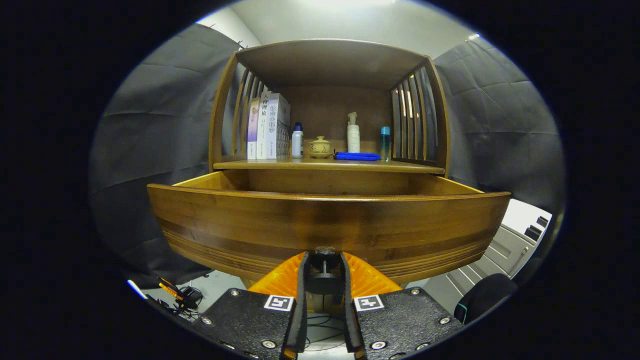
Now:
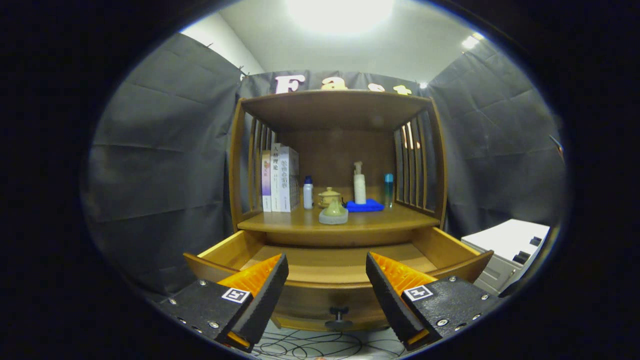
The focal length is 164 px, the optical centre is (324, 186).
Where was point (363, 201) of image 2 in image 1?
[356, 151]
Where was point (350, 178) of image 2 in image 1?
[344, 131]
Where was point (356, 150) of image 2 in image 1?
[351, 106]
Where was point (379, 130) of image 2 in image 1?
[375, 88]
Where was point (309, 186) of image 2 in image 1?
[298, 133]
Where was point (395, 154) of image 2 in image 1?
[392, 111]
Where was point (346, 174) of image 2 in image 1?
[340, 129]
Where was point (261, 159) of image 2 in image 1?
[250, 106]
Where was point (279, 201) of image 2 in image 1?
[265, 147]
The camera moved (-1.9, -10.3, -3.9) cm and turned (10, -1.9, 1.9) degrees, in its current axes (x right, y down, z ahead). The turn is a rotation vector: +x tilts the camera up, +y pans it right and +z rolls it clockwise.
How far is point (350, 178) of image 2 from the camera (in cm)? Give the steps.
In image 1: (344, 131)
Lens distortion: too large to triangulate
Depth ~ 70.1 cm
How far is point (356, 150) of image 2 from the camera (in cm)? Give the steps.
In image 1: (351, 106)
Lens distortion: too large to triangulate
Depth ~ 69.1 cm
